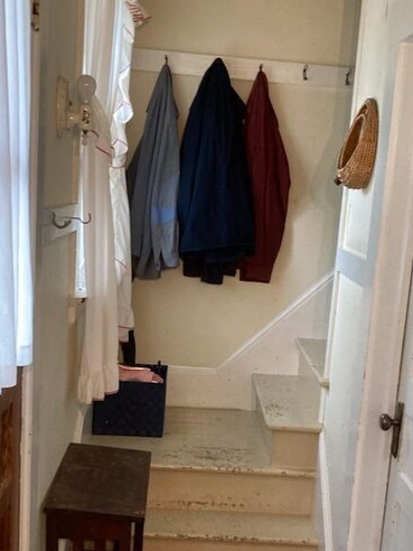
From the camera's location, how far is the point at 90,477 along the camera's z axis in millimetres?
2338

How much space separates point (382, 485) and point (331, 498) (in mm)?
374

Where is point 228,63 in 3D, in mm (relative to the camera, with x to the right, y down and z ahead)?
(105, -968, 3373)

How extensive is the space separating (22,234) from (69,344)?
0.82 m

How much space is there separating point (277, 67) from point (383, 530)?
2132 millimetres

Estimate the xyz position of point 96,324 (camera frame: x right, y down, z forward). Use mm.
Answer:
(-366, 165, 2398)

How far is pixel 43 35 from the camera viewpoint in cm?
182

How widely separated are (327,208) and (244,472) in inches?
54.2

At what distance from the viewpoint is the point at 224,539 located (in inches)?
105

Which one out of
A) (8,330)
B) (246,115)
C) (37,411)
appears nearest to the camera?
(8,330)

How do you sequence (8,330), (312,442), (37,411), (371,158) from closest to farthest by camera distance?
1. (8,330)
2. (37,411)
3. (371,158)
4. (312,442)

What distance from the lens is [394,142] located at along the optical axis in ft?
7.06

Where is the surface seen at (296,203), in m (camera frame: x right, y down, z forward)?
(0.43, -0.35, 3.48)

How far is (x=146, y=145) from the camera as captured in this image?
3.31 m

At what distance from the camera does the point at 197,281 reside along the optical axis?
350cm

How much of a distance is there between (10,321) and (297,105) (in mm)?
2277

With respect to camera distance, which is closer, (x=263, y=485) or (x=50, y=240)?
(x=50, y=240)

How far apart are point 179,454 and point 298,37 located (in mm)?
1975

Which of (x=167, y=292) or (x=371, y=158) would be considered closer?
(x=371, y=158)

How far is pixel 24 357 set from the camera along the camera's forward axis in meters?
1.76

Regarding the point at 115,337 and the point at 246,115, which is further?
the point at 246,115

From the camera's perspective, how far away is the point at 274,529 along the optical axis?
9.05ft

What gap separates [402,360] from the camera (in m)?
2.19
